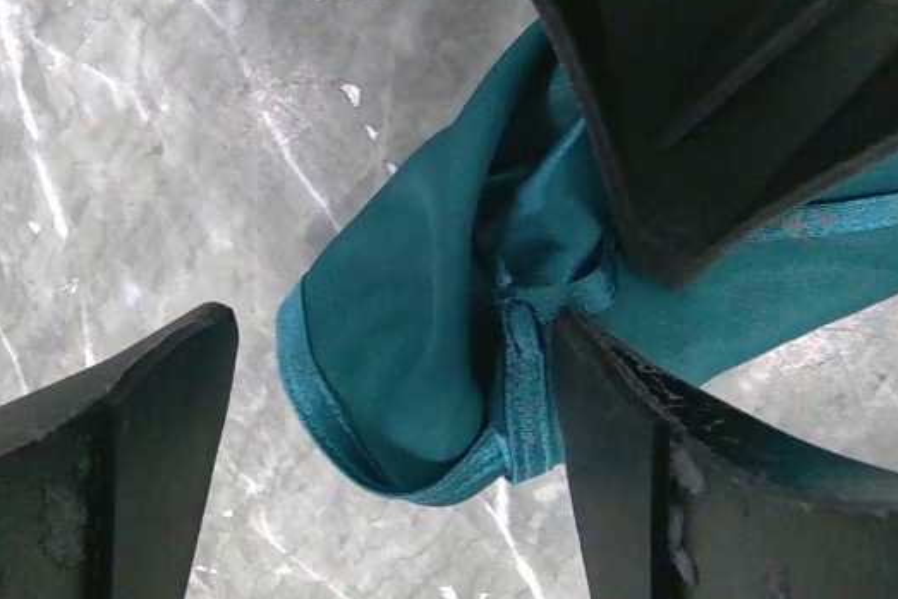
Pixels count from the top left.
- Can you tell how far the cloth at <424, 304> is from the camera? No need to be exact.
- around 16 cm
